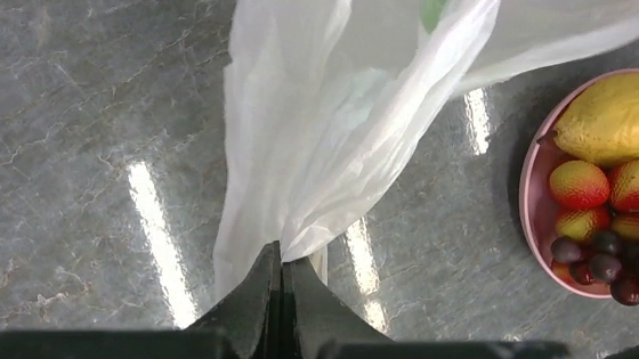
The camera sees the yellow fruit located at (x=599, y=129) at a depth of 0.33 m.
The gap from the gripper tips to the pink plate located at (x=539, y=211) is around 0.32 m.
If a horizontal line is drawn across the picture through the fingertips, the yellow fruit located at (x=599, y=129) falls above it.
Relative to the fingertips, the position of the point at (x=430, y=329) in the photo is lower.
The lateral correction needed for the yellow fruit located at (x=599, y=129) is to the right.
